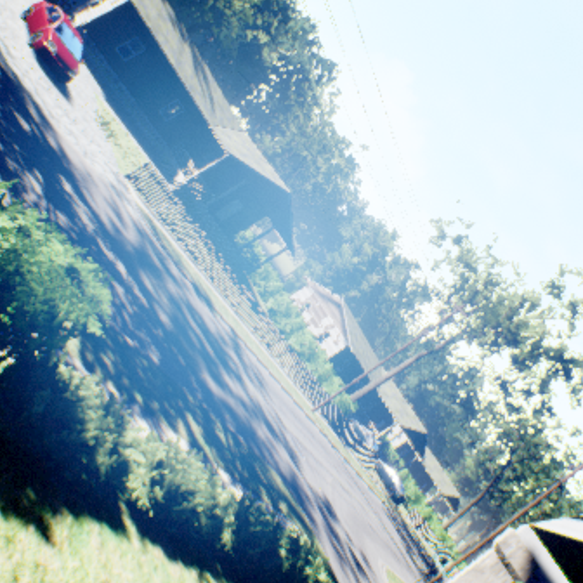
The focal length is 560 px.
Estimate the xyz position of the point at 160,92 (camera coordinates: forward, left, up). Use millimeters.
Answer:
(37634, 8893, 13791)

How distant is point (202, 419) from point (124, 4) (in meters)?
29.1

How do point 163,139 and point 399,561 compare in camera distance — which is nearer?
point 399,561

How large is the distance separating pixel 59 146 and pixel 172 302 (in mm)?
5980

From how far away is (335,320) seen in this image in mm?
61273

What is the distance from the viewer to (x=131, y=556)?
8509 millimetres

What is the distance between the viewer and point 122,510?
8.95 metres

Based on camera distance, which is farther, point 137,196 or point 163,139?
point 163,139

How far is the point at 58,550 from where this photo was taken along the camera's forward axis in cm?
717

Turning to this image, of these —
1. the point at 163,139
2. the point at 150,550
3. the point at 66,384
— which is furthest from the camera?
the point at 163,139

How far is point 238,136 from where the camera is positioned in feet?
143

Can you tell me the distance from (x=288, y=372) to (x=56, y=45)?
22858mm

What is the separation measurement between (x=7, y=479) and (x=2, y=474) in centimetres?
9

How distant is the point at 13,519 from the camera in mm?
6765

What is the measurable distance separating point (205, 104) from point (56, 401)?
35.5 meters

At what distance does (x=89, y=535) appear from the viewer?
7884 millimetres

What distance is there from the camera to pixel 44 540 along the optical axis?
705cm

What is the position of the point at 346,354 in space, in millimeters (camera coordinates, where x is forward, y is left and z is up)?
(59833, -6016, -6270)

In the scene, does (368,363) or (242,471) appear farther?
(368,363)

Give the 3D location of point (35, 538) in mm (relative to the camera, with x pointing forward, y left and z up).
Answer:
(6933, 2756, -2631)

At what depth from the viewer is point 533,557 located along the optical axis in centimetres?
440

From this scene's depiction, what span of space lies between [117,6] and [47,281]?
33198 millimetres

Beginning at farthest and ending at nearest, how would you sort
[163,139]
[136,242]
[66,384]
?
[163,139] > [136,242] > [66,384]
